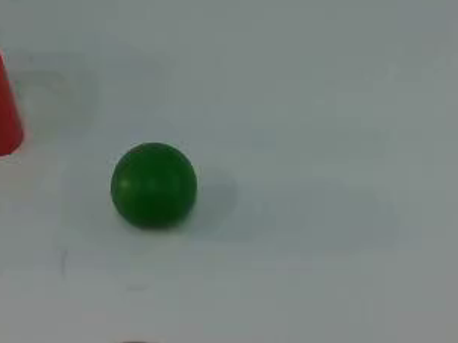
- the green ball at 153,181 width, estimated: 4.2 cm.
